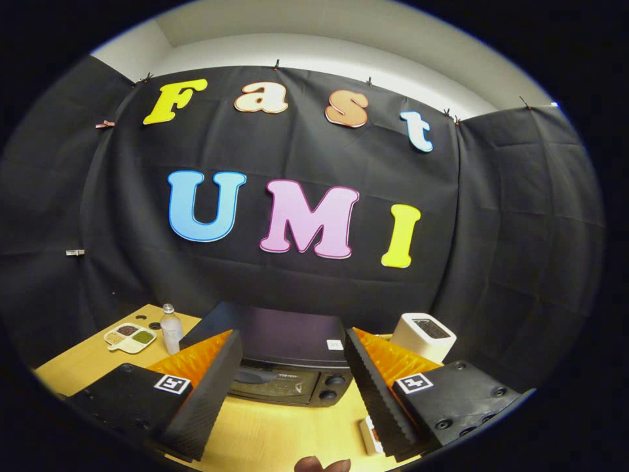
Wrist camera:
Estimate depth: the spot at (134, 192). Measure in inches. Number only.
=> 26.0
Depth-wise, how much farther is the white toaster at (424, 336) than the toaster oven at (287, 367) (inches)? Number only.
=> 7.1
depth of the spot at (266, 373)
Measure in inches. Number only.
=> 11.2
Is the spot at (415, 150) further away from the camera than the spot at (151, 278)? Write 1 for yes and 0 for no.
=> 1
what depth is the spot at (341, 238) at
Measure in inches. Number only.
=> 32.7
